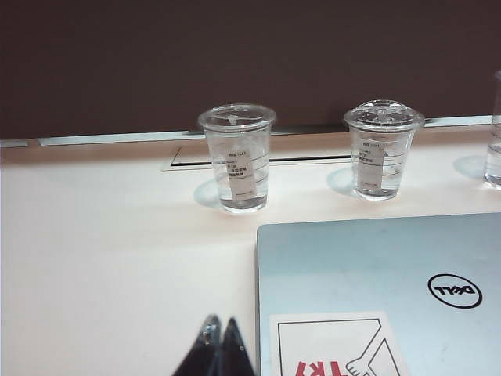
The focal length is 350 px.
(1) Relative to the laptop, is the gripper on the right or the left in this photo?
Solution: left
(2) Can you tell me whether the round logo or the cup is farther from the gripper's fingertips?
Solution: the cup
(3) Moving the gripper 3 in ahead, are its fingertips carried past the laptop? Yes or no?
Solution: no
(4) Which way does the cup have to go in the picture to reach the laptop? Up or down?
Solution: down
